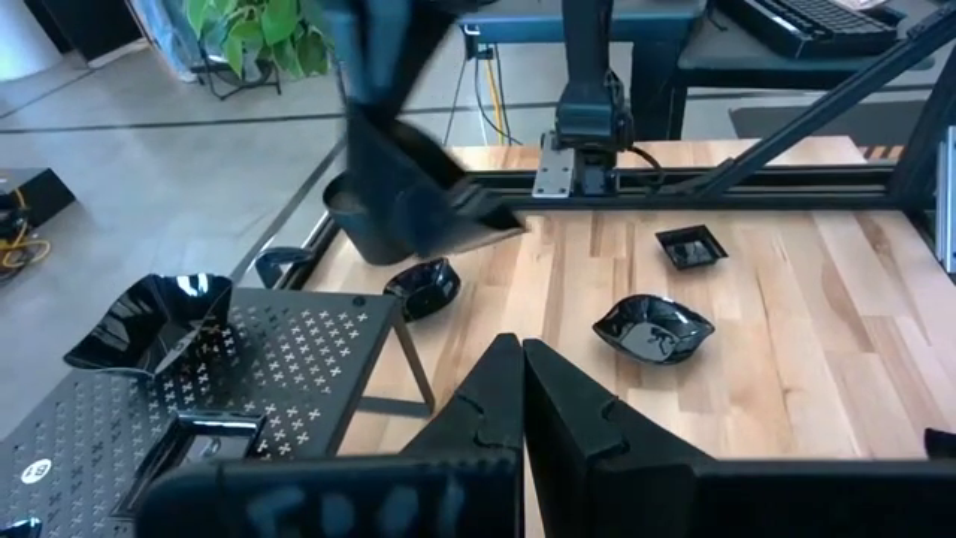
[request] Which is closer to the camera if you compare the glossy dark mini plate located at (649, 328) and the small square plate located at (692, 247)?
[reply] The glossy dark mini plate
[request] Looking at the glossy dark mini plate located at (649, 328), how wide is it, in meters?
[reply] Approx. 0.085 m
[request] Can the hand, opened 0.1 m, get around the small square plate located at (692, 247)?
[reply] Yes
[request] Between the black wavy-rimmed mini plate located at (144, 334) and the glossy dark mini plate located at (649, 328), how far is it, in meters?
[reply] Approx. 0.425 m
